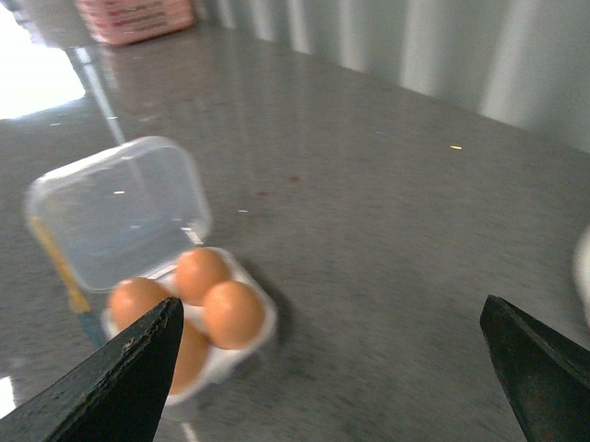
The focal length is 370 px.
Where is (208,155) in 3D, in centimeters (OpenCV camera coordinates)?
(-11.7, -9.5, 49.4)

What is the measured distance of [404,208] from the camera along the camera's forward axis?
37.5cm

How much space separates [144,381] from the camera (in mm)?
79

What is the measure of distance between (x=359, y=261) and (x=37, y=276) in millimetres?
303

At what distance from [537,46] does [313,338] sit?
0.42m

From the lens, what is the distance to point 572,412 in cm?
7.2

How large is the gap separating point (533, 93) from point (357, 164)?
235 mm

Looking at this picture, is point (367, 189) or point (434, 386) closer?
point (434, 386)

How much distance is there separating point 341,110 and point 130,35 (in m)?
0.67

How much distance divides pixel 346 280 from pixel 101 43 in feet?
3.46

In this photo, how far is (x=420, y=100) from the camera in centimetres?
56.1

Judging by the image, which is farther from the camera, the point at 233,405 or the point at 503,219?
the point at 503,219

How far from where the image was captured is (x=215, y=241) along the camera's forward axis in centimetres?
36.4

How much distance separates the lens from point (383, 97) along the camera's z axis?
581 millimetres

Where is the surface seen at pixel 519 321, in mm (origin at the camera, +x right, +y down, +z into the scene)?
(53, 23, 86)

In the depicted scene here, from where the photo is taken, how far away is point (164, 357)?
0.286ft

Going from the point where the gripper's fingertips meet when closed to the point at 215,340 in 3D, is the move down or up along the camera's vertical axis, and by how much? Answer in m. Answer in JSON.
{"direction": "down", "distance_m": 0.051}

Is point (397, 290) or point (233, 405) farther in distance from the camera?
point (397, 290)

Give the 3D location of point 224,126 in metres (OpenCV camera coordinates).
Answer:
(-0.108, -0.150, 0.554)

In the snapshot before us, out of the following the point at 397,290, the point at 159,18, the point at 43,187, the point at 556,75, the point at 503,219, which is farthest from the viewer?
the point at 159,18

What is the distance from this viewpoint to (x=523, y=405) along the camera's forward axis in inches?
3.35

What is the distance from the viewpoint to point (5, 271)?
1.162 ft

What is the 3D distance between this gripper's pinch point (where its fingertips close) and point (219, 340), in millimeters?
152

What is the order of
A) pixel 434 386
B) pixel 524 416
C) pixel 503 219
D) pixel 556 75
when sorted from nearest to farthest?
pixel 524 416 < pixel 434 386 < pixel 503 219 < pixel 556 75

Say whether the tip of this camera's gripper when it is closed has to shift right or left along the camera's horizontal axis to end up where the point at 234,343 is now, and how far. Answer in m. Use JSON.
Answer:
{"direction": "left", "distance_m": 0.047}

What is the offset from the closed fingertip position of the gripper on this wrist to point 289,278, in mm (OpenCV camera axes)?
(-14, 23, 219)
